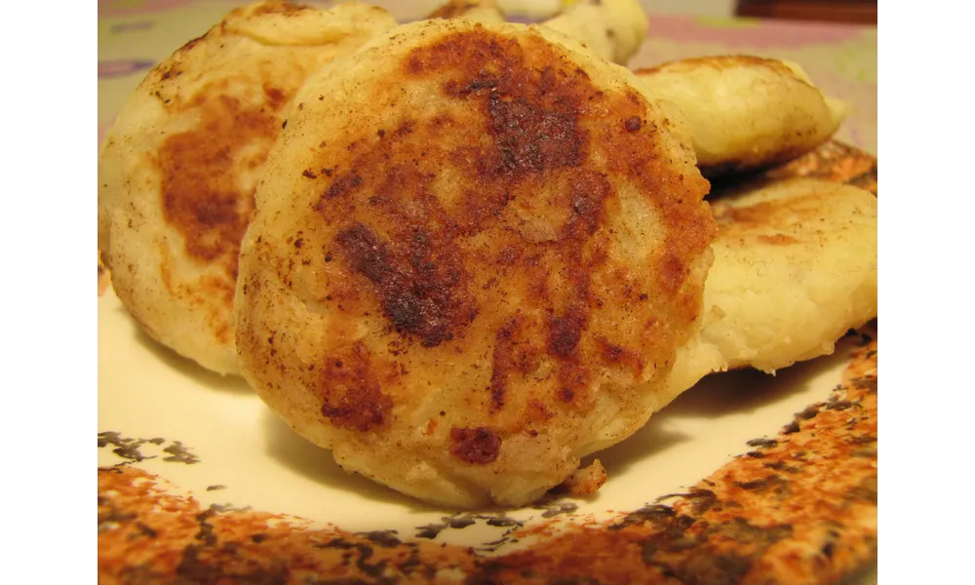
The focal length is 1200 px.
* **the fried potato patty near (x=473, y=261) width across (centimetres):** 7
* **estimated depth of the fried potato patty near (x=473, y=261) (centimetres):** 17
